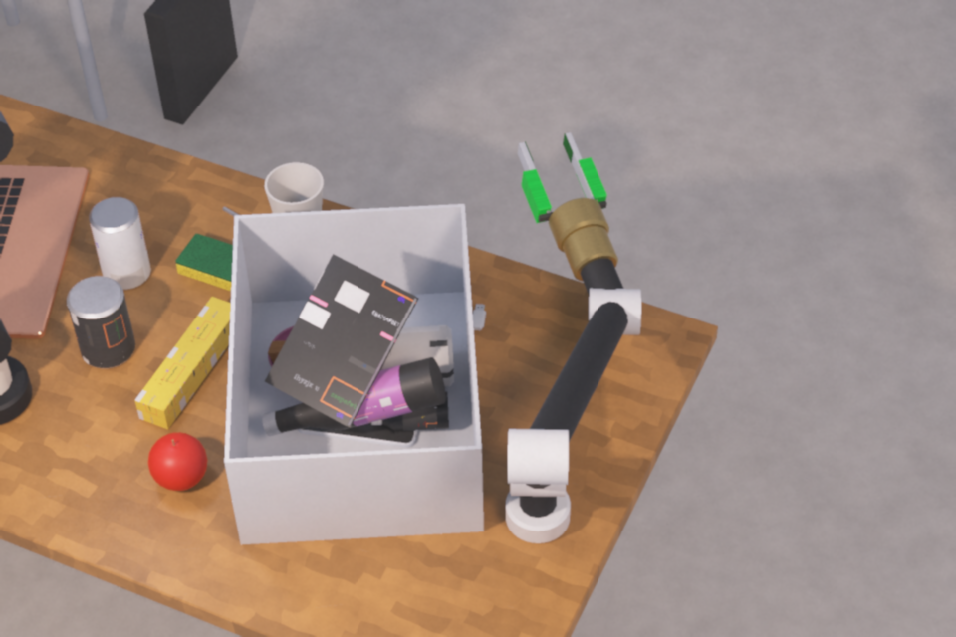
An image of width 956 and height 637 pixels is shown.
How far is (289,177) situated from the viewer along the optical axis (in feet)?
8.709

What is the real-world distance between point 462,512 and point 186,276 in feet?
1.909

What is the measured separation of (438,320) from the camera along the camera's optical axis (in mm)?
2577

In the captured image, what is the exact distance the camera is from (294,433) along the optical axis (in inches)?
96.67

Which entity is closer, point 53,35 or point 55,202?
point 55,202

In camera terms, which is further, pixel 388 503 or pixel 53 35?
pixel 53 35

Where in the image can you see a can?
(119, 242)

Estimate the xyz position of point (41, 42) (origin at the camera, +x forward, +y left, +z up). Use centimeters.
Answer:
(407.9, 93.6, 59.2)

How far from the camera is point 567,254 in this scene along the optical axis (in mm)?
2510

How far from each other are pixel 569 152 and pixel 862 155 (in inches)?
53.88

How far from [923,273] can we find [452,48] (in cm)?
111.3

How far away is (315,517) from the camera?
91.02 inches

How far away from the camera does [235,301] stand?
7.834 feet

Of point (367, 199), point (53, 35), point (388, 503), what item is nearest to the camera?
point (388, 503)

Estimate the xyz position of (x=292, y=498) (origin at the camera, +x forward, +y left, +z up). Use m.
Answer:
(2.280, 0.222, -0.215)

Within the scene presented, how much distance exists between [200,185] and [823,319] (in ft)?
4.303

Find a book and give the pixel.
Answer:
(342, 339)

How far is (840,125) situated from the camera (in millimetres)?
3869

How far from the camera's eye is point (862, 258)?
3630 millimetres
